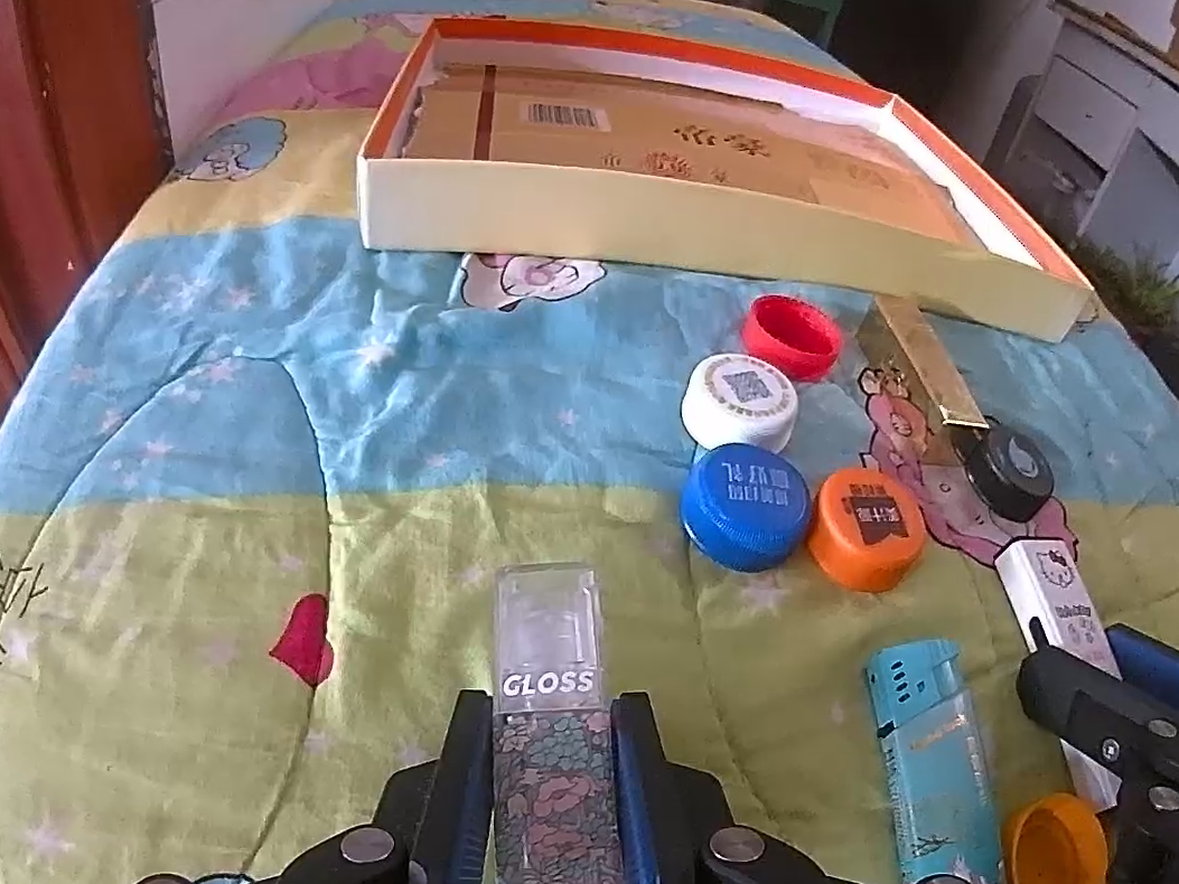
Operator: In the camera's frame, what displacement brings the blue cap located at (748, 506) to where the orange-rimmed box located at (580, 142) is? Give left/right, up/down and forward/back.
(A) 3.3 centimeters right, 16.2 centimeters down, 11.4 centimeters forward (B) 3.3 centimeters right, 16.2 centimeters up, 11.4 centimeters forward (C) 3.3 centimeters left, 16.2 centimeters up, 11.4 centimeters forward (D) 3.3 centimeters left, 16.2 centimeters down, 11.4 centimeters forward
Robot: (C) 3.3 centimeters left, 16.2 centimeters up, 11.4 centimeters forward
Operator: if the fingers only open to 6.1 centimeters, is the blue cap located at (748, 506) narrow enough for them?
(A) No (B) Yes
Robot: (B) Yes
